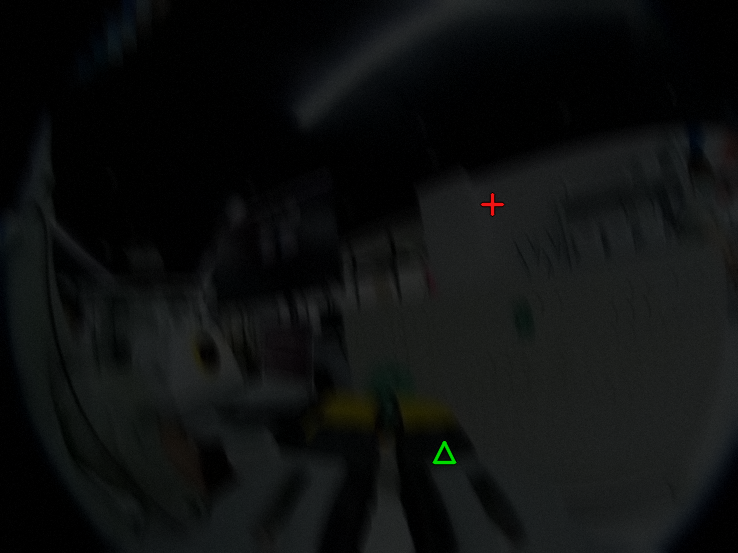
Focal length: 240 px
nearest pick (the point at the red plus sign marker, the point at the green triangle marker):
The point at the green triangle marker
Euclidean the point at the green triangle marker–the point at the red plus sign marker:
302 cm
